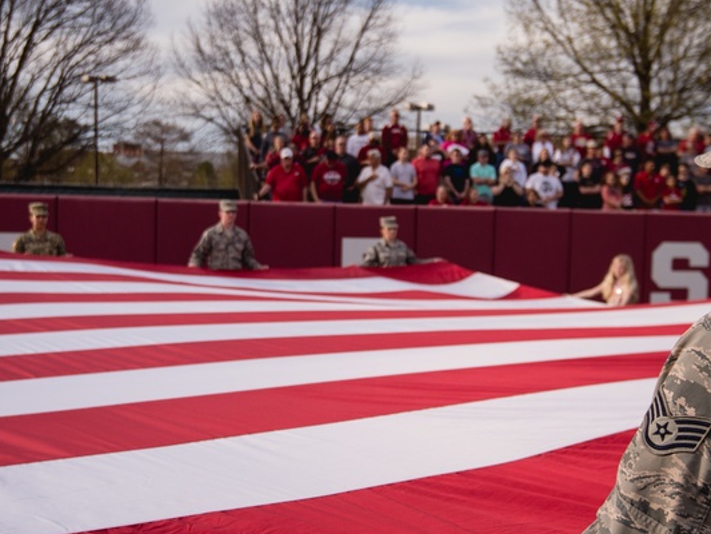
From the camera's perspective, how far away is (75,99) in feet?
95.3

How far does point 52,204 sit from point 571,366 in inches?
285

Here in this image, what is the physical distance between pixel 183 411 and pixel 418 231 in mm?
8211

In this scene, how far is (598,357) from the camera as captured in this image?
14.9 ft

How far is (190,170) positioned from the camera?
30.9 m

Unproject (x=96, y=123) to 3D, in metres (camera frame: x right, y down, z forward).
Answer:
(-7.46, -4.13, 27.06)

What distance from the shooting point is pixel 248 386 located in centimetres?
377

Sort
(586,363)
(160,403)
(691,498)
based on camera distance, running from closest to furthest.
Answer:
(691,498) → (160,403) → (586,363)

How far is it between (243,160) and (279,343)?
15.7 metres

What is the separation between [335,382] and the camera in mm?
3891

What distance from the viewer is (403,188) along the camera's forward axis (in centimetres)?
1286

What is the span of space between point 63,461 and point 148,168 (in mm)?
28956

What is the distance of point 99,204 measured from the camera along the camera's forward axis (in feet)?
33.9

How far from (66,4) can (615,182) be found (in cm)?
2122

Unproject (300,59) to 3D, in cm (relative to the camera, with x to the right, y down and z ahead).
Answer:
(-180, -678, 3077)

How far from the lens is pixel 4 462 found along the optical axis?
2742 mm

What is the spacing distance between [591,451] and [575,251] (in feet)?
30.2

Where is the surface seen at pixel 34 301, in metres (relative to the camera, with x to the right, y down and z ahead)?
(-1.82, 0.19, 5.30)

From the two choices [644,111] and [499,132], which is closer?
[499,132]

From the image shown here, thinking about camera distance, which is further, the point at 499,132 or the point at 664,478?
the point at 499,132

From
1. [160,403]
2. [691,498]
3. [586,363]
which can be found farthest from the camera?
[586,363]

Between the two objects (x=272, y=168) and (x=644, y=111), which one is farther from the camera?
(x=644, y=111)

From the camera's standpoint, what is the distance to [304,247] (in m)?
11.1
